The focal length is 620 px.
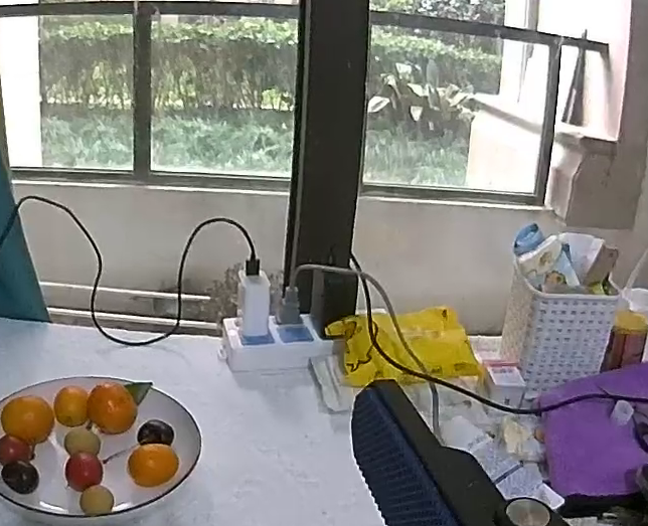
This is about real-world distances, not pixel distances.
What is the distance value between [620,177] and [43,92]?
2.17 m

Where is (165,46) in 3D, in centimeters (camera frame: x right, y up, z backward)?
(-52.1, 74.1, -197.2)

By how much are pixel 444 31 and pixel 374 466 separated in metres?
2.11

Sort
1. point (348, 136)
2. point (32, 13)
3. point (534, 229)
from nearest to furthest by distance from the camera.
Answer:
1. point (534, 229)
2. point (348, 136)
3. point (32, 13)

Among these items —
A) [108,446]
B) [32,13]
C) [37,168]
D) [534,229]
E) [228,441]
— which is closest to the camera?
[108,446]

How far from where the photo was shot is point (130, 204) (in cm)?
204.6

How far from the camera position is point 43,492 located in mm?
403

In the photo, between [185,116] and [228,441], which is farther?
[185,116]

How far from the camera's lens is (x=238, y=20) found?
1.96 meters

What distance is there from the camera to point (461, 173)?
2.24 meters

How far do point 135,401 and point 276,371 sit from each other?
0.16 meters

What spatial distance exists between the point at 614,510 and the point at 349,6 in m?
0.54

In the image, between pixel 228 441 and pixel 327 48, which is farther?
pixel 327 48

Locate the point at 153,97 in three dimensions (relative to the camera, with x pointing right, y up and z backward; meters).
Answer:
(-0.578, 0.577, -2.028)

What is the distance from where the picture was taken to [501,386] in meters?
0.57

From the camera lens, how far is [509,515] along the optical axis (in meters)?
0.09

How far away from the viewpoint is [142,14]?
1880 millimetres

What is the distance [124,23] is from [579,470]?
6.423 ft

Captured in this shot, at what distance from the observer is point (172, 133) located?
2.09 metres

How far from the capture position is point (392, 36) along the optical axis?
1.99 metres

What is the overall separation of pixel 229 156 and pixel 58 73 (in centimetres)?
68.2

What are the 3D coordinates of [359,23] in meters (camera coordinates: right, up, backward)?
(0.047, 0.251, -0.627)
